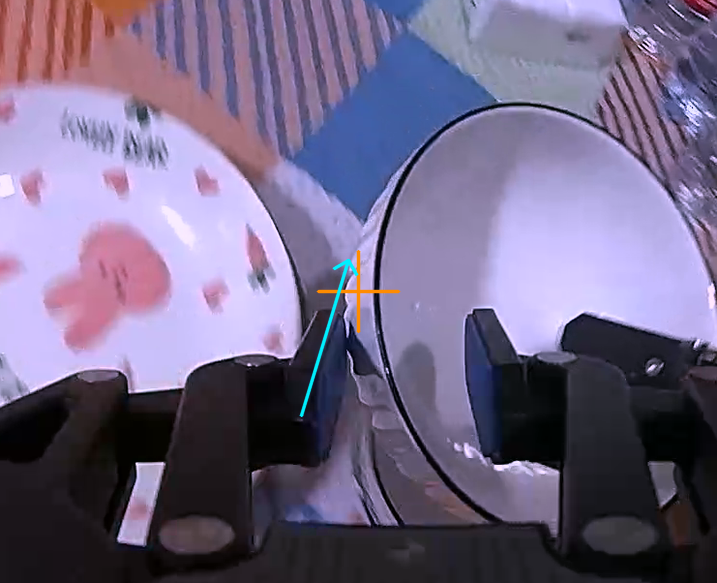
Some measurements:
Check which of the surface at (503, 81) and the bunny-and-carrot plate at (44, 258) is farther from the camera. the surface at (503, 81)
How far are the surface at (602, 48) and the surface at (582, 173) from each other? approximately 0.271 metres
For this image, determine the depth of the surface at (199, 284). approximately 0.302 metres
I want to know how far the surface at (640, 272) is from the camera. approximately 0.208 metres
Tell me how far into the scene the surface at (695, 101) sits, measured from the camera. approximately 0.417 metres
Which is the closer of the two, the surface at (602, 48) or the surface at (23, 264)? the surface at (23, 264)
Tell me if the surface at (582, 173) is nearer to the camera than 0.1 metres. no
